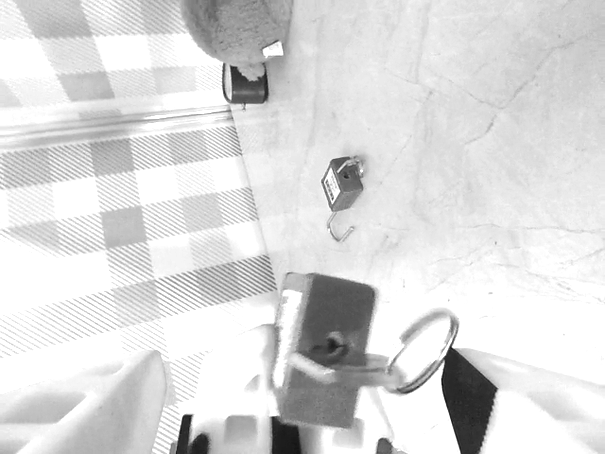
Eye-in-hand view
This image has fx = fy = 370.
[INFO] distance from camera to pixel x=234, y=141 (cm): 95.0
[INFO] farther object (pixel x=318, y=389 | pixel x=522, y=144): pixel x=522, y=144
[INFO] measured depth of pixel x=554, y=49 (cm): 16.4
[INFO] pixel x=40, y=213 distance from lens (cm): 79.3
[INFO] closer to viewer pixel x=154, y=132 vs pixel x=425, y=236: pixel x=425, y=236
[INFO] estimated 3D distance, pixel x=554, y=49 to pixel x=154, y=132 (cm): 89.2
